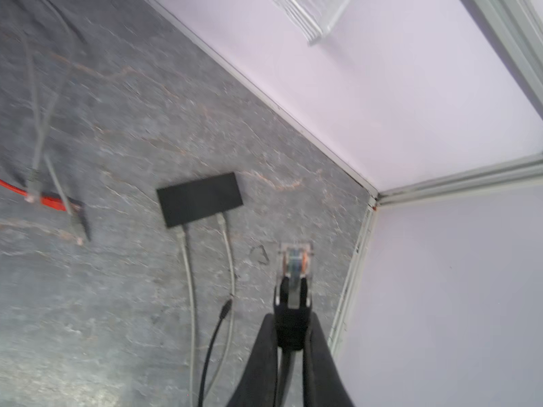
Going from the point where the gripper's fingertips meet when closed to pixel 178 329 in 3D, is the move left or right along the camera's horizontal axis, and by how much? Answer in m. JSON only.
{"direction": "left", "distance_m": 0.162}

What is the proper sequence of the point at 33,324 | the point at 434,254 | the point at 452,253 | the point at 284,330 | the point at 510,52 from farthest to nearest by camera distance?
1. the point at 434,254
2. the point at 452,253
3. the point at 33,324
4. the point at 510,52
5. the point at 284,330

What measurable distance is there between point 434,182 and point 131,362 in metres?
0.70

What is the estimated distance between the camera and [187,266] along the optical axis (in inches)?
16.46

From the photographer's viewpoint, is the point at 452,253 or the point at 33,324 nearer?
the point at 33,324

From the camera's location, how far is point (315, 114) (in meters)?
0.55

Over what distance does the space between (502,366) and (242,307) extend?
42.1 centimetres

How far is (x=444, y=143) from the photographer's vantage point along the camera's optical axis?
17.71 inches

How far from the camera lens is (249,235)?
48.1 centimetres

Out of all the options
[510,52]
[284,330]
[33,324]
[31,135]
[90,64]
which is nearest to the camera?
[284,330]

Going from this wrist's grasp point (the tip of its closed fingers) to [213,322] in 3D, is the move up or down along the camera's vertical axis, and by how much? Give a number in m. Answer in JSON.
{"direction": "down", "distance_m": 0.155}

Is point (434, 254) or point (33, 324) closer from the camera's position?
point (33, 324)

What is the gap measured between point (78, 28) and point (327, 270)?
64.9cm

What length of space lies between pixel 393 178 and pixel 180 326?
1.948 ft

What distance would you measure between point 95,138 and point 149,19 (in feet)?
0.82

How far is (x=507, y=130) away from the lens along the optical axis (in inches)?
14.62

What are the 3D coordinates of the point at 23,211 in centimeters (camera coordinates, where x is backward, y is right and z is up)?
(-35.0, -34.9, -1.0)

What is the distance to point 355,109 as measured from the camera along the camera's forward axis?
0.48 meters

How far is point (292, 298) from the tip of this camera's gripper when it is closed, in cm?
2.1

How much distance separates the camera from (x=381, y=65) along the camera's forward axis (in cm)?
38.5

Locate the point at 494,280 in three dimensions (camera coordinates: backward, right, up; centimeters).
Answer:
(-37.5, 38.8, -12.6)

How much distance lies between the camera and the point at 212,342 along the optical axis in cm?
42.2

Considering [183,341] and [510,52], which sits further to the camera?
[183,341]

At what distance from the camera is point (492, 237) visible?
40.3cm

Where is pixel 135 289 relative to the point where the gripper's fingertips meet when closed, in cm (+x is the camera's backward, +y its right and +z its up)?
(-29.4, -22.3, -8.2)

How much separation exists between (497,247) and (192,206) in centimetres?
55.7

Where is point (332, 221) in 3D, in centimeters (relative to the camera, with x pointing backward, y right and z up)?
(-57.5, 15.7, -4.3)
